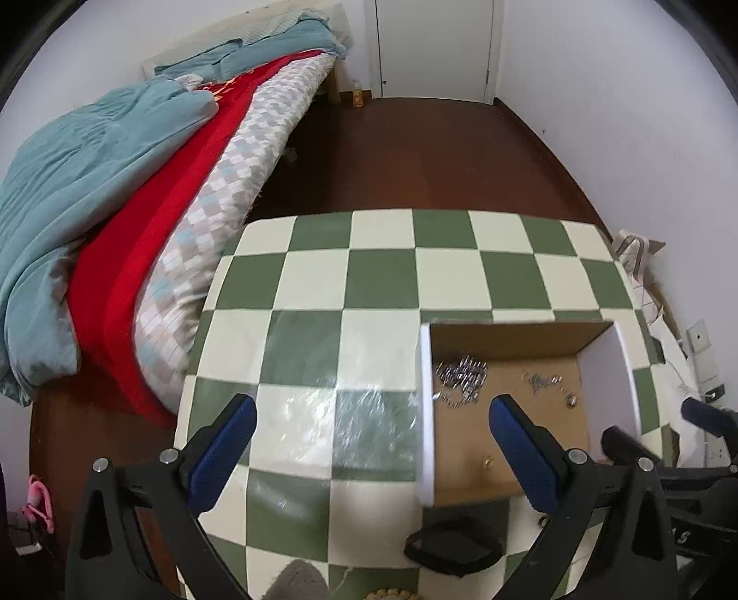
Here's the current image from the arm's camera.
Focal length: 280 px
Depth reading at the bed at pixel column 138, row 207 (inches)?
13.6 inches
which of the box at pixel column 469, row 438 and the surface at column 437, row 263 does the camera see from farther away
the surface at column 437, row 263
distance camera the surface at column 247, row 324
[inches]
11.1 inches
